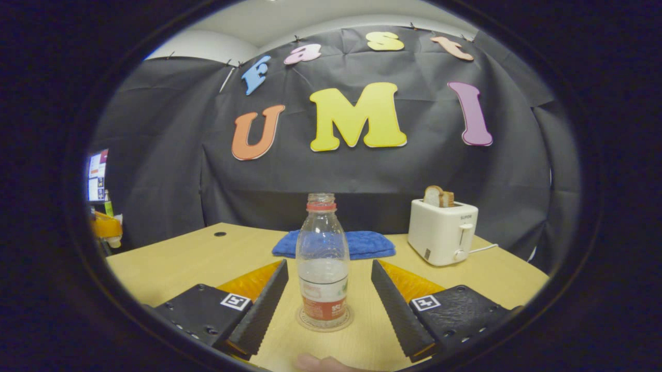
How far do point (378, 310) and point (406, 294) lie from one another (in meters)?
0.196

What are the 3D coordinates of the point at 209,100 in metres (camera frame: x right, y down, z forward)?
(-0.939, -0.761, 0.862)

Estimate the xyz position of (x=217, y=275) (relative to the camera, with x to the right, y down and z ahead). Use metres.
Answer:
(-0.273, 0.243, 0.274)

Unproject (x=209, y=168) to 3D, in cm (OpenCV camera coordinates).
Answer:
(-79.1, -13.5, 87.4)

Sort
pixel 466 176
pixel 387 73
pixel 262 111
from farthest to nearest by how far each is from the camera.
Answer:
pixel 262 111 → pixel 387 73 → pixel 466 176

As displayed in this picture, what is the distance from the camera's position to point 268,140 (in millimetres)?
723

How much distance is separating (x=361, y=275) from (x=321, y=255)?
0.801 ft

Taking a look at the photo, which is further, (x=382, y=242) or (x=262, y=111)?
(x=262, y=111)

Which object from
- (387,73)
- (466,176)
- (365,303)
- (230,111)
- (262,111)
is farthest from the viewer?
(230,111)

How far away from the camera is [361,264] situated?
37.7 centimetres

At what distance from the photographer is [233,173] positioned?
2.592ft

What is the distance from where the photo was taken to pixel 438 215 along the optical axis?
320mm

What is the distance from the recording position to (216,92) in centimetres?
89.9

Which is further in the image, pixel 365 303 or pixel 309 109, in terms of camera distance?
pixel 309 109

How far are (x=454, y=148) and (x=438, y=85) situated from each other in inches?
12.16

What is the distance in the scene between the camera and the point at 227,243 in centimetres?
48.5

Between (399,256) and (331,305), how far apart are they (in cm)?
32.7

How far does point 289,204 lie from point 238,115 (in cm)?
72.2

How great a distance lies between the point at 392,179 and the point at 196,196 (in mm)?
1164

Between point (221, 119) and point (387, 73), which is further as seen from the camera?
point (221, 119)

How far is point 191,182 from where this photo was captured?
0.816m

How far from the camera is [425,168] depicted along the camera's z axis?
496 millimetres

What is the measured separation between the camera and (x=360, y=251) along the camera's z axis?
416 mm
